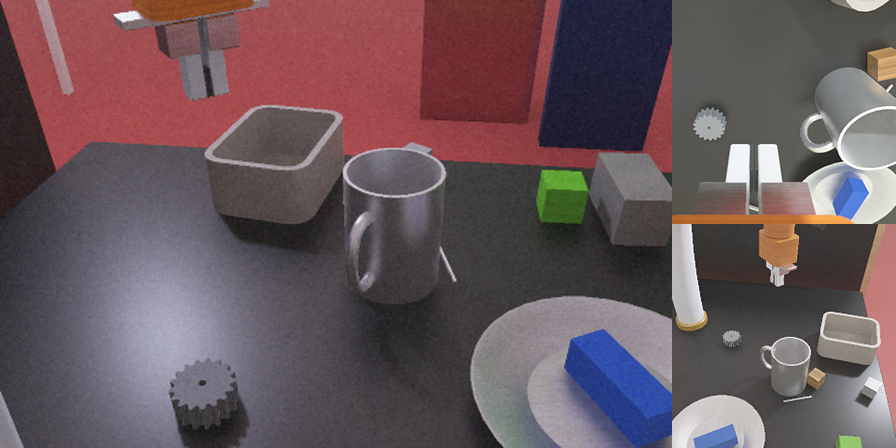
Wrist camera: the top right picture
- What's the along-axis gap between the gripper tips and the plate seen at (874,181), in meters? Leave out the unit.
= 0.187
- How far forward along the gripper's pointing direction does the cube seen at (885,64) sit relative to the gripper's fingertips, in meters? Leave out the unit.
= 0.160
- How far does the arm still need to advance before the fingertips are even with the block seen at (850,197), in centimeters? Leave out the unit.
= 16.0
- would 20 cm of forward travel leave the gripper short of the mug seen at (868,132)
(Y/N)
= N
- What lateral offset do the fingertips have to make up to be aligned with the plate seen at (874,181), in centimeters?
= right: 22.5
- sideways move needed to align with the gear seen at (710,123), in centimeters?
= left: 6.6
